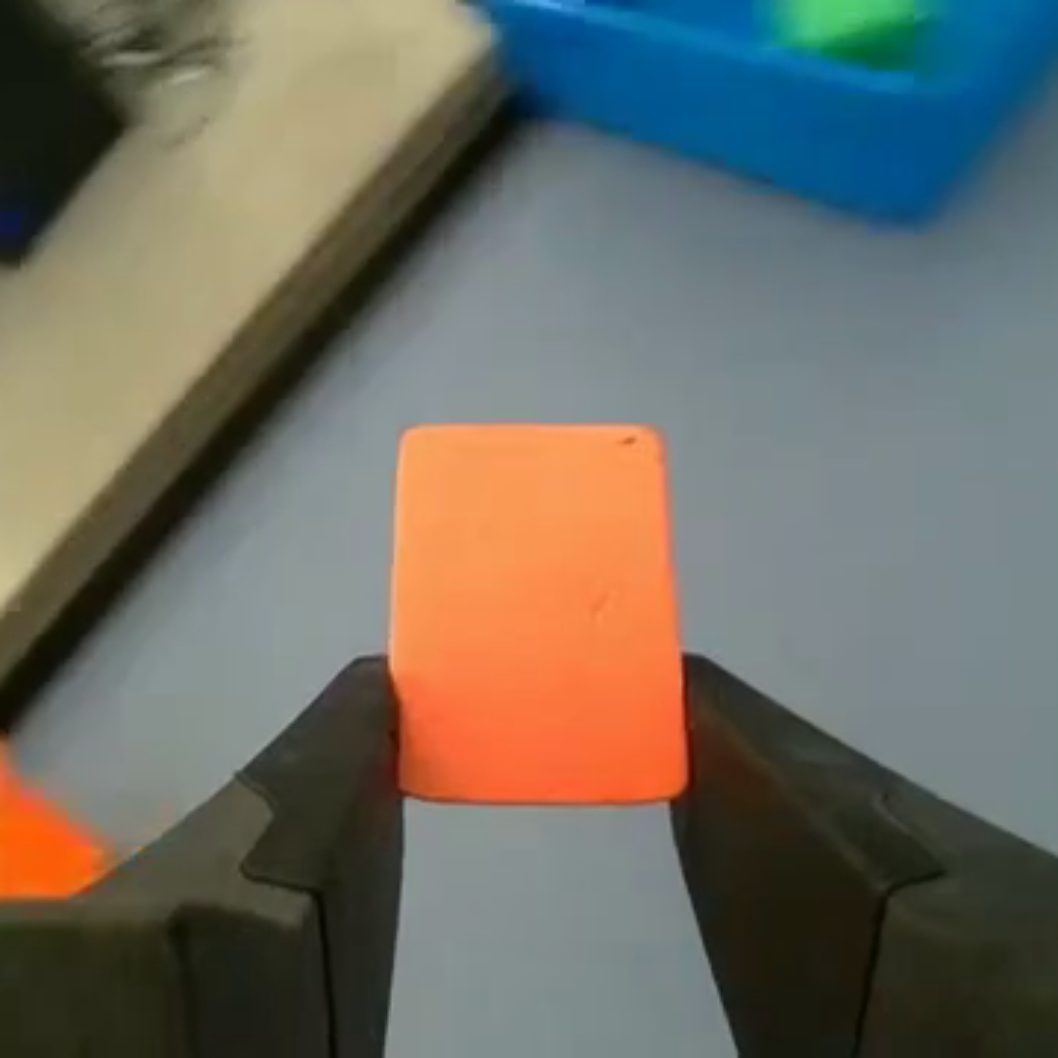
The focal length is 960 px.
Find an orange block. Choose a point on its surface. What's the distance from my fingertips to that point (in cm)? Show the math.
Where the fingertips would meet: at (539, 705), depth ≈ 11.0 cm
Orange block: at (539, 677), depth ≈ 9.9 cm
Ahead = object depth - fingertip depth = 9.9 - 11.0 = -1.1 cm
Right of the fingertips ≈ -0.1 cm
Down from the fingertips ≈ -0.5 cm
Total distance = √(ahead² + right² + down²) = √((-1.1)² + (-0.1)² + (-0.5)²) = 1.2 cm
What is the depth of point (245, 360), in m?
0.296
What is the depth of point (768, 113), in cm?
21.6
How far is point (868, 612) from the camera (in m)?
0.198
